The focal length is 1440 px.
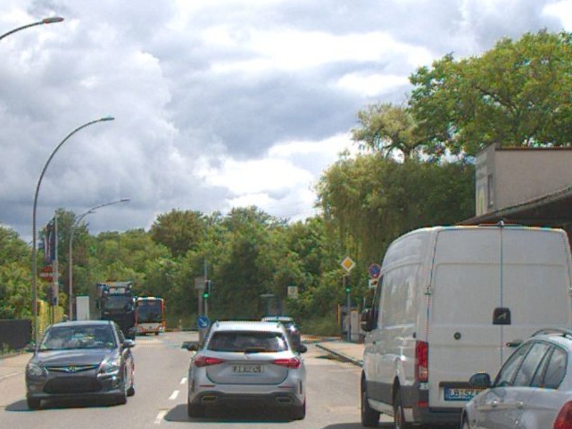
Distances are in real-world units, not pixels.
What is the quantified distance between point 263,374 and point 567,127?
52.6m

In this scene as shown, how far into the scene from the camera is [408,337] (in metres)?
16.9

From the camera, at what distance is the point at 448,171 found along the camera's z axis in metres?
77.8

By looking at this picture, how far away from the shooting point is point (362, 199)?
3022 inches

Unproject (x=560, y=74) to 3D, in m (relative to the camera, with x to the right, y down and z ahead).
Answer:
(14.19, -6.89, 75.33)

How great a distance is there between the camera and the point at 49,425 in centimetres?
1981

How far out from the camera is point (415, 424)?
17.0 m

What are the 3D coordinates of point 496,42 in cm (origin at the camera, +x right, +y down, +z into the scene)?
(1060, -824, 7355)

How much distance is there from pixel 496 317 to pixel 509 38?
2304 inches

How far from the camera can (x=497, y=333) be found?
16211 millimetres

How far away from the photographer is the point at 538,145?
63.2m

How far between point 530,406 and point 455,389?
4.94 m

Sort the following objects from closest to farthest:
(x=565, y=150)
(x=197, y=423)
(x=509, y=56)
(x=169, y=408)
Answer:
(x=197, y=423) → (x=169, y=408) → (x=565, y=150) → (x=509, y=56)

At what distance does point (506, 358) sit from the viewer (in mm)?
16271

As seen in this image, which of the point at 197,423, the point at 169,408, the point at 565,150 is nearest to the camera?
the point at 197,423

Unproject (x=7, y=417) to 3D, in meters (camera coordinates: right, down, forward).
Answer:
(-4.37, 3.04, 22.43)

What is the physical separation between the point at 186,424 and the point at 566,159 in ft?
150

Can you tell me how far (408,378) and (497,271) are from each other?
166cm

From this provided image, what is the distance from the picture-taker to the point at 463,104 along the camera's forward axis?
74765 mm

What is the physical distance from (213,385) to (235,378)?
1.10 feet

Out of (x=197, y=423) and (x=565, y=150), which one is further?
(x=565, y=150)
